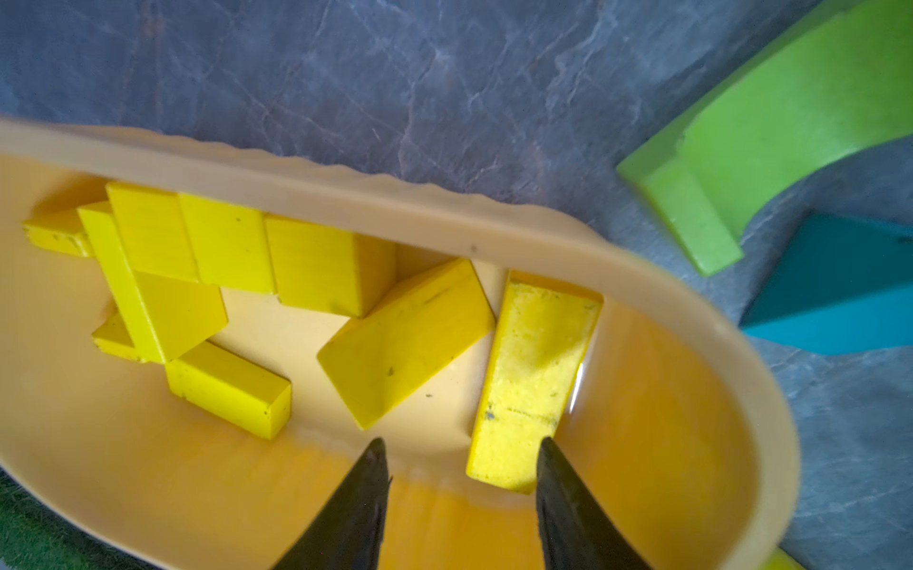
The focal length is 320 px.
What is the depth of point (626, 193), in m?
0.100
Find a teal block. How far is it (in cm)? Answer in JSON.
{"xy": [832, 303], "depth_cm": 8.1}
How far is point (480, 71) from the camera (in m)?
0.096
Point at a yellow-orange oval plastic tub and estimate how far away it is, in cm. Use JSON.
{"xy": [708, 513], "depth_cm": 6.7}
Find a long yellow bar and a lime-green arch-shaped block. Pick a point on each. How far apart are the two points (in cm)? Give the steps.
Long yellow bar: at (549, 311), depth: about 9.9 cm
Lime-green arch-shaped block: at (816, 101), depth: about 7.2 cm
Offset across the image: about 7.1 cm
Depth offset = 9.9 - 7.2 = 2.7 cm
Distance = sqrt(offset across the image^2 + depth offset^2) = sqrt(7.1^2 + 2.7^2) = 7.6 cm
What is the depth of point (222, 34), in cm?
10.7
